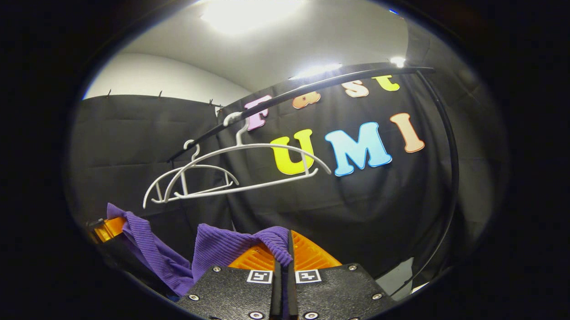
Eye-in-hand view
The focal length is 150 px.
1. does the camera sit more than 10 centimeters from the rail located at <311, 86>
Yes
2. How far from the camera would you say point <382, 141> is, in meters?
Approximately 0.677 meters
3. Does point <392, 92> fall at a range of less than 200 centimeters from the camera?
Yes
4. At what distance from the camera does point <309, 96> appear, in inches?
Approximately 38.3 inches
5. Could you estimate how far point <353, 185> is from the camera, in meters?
Approximately 0.691 meters
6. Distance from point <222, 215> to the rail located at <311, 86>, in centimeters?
Approximately 103.9 centimeters
